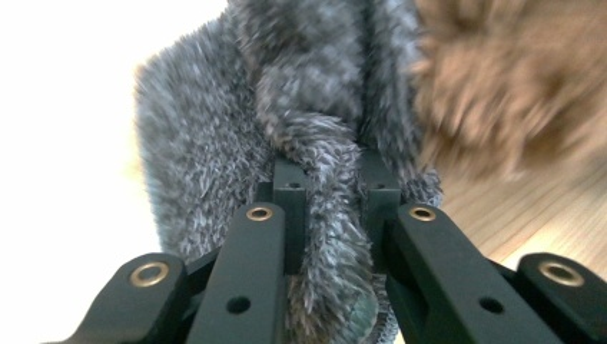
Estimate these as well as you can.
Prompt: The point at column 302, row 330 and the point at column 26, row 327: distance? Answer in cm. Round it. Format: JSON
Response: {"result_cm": 10}

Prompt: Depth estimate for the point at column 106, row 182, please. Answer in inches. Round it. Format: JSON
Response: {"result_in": 5}

